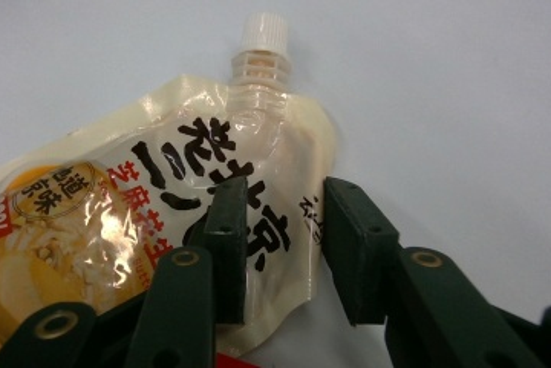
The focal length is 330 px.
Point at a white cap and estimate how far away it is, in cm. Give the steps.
Position in the image: (265, 28)
Edges: (244, 30), (286, 37)
Size in the image = sqrt((286 - 244)^2 + (37 - 30)^2) = 43 px
True size ≈ 1.6 cm
Distance from the camera = focal length * true size / size in the image = 330 * 1.6 / 43 = 12.3 cm
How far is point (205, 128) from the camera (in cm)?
11.8
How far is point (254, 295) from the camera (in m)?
0.095
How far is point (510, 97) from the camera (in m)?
0.130
